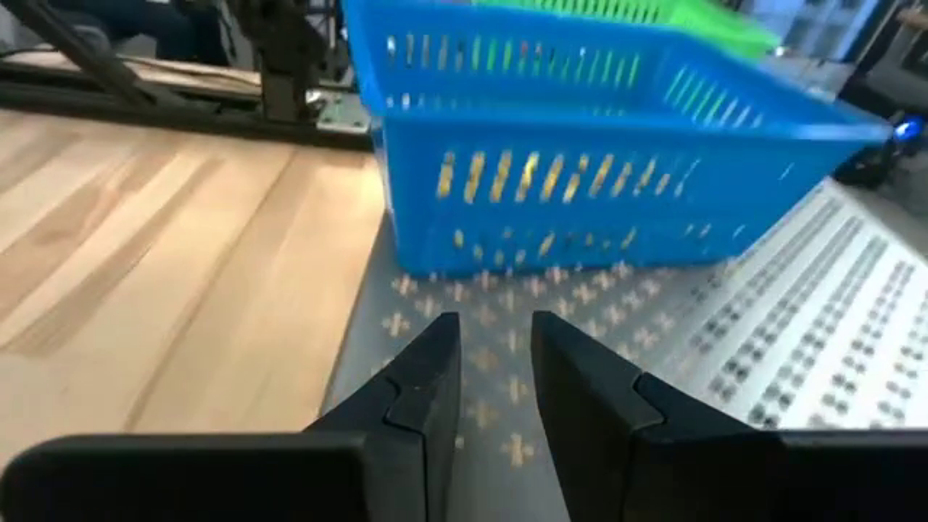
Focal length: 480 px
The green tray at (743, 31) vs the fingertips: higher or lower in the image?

In the image, the green tray at (743, 31) appears higher than the fingertips.

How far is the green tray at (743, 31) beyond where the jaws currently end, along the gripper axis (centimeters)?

The green tray at (743, 31): 17.3cm.

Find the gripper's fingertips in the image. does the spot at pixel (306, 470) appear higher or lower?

The spot at pixel (306, 470) is lower in the image.

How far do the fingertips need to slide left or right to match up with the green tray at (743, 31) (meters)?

0.135m right, more or less.

